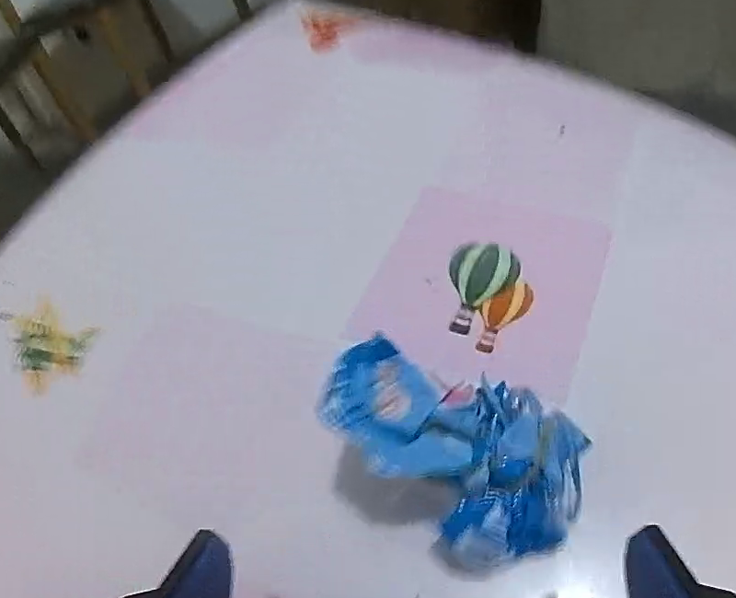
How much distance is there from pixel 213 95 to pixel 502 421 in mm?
340

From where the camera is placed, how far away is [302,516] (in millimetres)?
197

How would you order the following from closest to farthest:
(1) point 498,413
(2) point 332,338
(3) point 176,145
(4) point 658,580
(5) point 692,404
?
(4) point 658,580
(1) point 498,413
(5) point 692,404
(2) point 332,338
(3) point 176,145

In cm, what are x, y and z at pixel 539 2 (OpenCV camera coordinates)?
(28.5, -54.7, 88.8)

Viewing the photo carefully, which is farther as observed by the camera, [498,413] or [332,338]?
[332,338]

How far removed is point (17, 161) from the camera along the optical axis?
128.2cm

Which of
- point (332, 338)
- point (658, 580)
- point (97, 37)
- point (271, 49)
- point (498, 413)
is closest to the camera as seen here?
point (658, 580)

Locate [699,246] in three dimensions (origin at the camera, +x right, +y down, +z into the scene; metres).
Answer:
(0.160, -0.032, 0.244)

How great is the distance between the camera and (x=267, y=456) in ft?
0.704

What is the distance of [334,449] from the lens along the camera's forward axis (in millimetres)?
212

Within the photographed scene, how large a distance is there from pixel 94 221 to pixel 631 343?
312mm

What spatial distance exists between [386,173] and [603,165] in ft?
0.388

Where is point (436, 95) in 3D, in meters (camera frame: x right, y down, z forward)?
(0.040, -0.131, 0.344)

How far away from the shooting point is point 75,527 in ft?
0.685

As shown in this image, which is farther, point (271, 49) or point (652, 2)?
point (652, 2)

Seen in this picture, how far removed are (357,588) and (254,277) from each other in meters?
0.154

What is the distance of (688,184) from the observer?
27.0 cm

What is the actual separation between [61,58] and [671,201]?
3.438ft

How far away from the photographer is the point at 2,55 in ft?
2.838

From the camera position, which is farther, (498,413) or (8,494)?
(8,494)

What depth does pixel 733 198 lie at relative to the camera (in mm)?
260

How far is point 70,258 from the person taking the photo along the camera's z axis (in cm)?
31.2

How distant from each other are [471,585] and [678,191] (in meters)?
0.226
